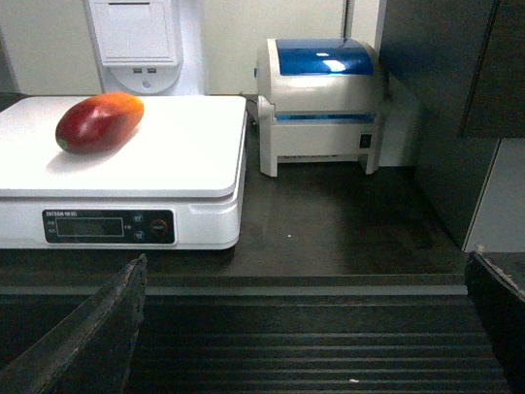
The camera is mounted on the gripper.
Input: How big is the mango along its longest side?
(1) 9.4 cm
(2) 13.9 cm
Output: 1
